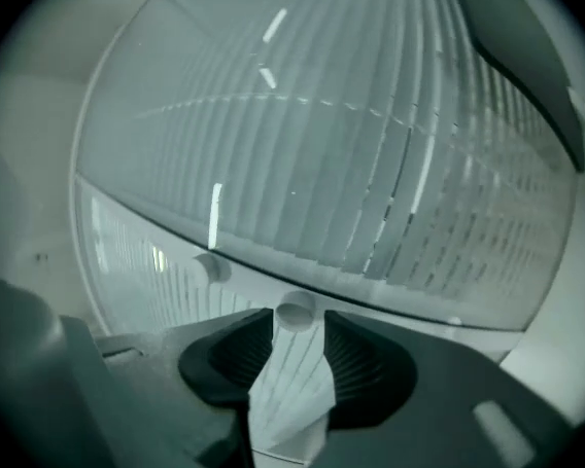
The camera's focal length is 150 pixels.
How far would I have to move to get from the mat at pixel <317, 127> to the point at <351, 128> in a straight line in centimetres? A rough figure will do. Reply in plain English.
I can't spot any mat.
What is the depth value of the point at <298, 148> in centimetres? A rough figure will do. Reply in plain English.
12 centimeters, roughly.
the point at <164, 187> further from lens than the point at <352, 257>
yes
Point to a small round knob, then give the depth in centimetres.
<297, 310>, 10 centimeters
